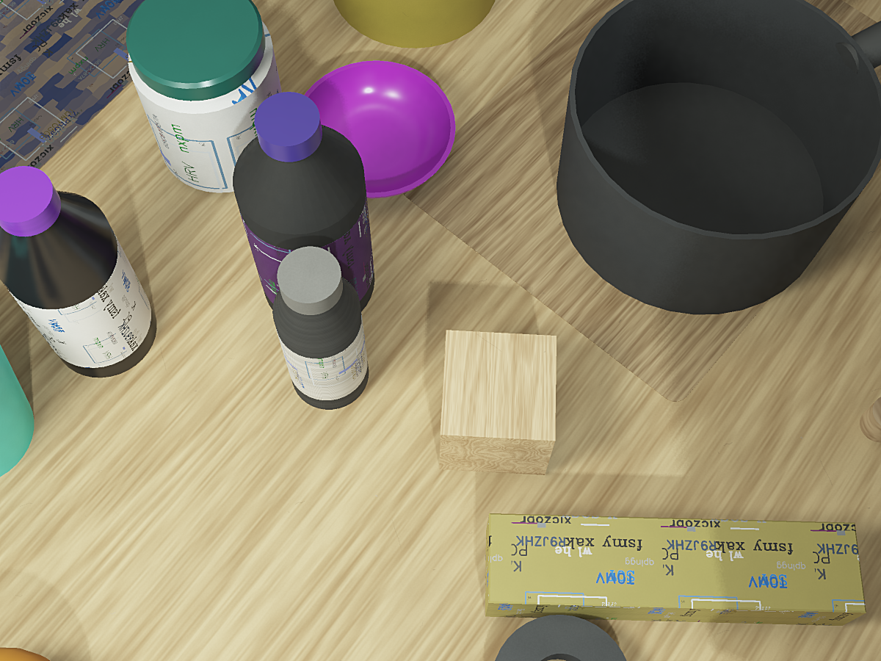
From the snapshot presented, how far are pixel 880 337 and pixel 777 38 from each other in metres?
0.18

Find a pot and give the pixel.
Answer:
[715, 146]

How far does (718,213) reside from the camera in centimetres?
68.9

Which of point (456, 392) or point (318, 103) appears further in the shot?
point (318, 103)

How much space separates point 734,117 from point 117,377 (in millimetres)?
407

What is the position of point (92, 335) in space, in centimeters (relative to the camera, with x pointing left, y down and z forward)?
(18.2, 0.2, 59.8)

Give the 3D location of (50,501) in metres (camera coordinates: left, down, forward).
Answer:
(0.211, 0.093, 0.617)

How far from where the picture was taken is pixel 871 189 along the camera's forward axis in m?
0.70

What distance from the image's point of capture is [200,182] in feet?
2.24

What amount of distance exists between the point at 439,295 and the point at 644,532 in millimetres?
186

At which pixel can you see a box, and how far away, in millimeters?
(673, 569), 567 millimeters

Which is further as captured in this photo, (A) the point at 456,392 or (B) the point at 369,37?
(B) the point at 369,37

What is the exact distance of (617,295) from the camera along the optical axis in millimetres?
671

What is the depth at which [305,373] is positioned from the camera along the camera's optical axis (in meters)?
0.59

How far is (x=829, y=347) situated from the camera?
658 mm

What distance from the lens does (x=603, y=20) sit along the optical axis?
635 millimetres

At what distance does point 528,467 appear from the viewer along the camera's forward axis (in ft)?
2.02

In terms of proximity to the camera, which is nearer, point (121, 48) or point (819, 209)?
point (819, 209)

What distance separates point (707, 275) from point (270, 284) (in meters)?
0.24
